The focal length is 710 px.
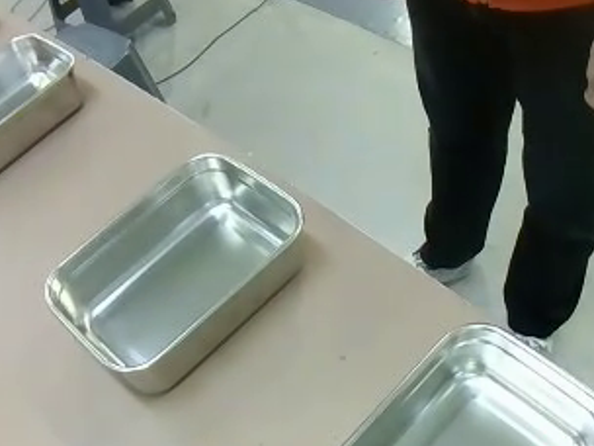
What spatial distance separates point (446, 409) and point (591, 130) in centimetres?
61.3

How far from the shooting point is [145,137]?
2.234 feet

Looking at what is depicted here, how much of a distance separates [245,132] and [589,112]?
1.24 metres

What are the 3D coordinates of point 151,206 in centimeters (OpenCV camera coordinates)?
(-11.7, -1.5, 56.1)

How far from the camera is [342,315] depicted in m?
0.52

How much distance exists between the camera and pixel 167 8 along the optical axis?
242.9 cm

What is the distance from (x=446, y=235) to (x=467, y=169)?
236mm

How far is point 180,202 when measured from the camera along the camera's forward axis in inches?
22.80

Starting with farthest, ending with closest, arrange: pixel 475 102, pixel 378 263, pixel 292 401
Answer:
pixel 475 102 → pixel 378 263 → pixel 292 401

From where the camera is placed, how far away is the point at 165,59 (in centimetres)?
232.3

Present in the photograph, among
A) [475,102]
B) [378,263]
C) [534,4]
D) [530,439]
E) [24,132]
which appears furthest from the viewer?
[475,102]

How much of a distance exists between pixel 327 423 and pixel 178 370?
0.11 meters

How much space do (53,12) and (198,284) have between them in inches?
89.78

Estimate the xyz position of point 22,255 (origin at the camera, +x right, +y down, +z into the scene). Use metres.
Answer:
(-0.250, 0.024, 0.611)

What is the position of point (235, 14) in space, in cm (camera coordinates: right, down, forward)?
(-21.6, -73.9, 242.1)

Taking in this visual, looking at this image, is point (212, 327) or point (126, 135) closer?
point (212, 327)

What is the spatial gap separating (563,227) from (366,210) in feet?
2.33

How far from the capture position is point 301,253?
53.9cm

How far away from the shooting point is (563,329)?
1461mm

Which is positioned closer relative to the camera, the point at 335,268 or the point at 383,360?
the point at 383,360

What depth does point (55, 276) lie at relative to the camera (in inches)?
20.31

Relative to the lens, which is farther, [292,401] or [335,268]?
[335,268]

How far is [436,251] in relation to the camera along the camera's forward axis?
153.0 cm
